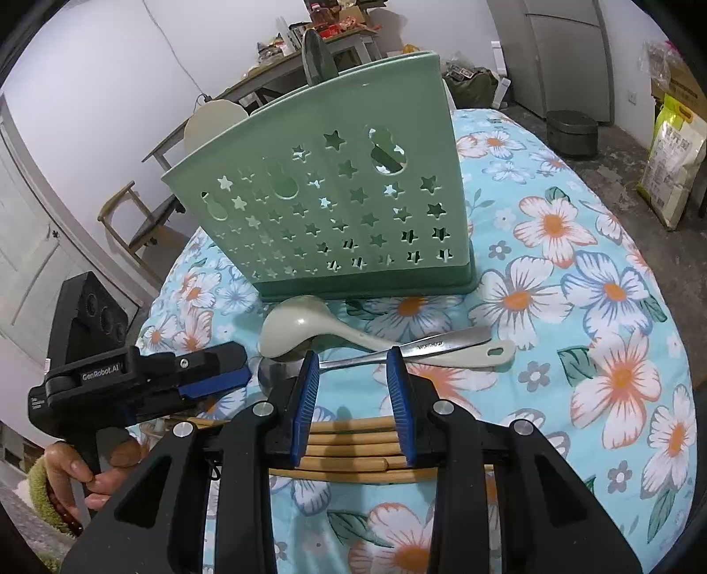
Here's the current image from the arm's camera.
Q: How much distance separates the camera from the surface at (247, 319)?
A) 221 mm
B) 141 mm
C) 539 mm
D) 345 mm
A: A) 221 mm
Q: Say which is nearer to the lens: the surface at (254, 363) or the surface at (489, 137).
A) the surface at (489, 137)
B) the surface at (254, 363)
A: B) the surface at (254, 363)
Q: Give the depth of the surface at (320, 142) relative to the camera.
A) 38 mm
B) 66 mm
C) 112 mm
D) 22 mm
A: C) 112 mm
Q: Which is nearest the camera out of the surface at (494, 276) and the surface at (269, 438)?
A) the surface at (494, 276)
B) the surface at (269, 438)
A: B) the surface at (269, 438)
